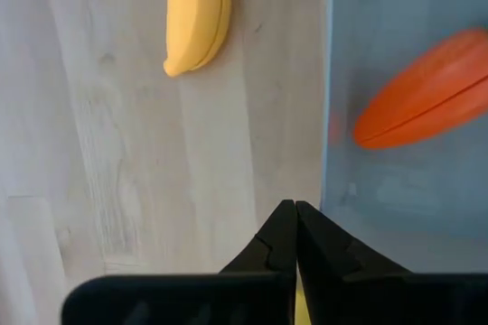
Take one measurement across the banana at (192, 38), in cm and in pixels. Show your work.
True size ≈ 3.3 cm
Opposite edges: (165, 38), (226, 38)
Apparent size = 226 - 165 = 61 px
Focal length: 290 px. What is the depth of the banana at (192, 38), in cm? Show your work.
Distance = focal length * true size / apparent size = 290 * 3.3 / 61 = 15.7 cm
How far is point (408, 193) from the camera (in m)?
0.165
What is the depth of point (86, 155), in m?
0.223
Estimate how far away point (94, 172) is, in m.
0.225
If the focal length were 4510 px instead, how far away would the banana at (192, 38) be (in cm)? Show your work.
Distance = focal length * true size / apparent size = 4510 * 3.3 / 61 = 244.0 cm
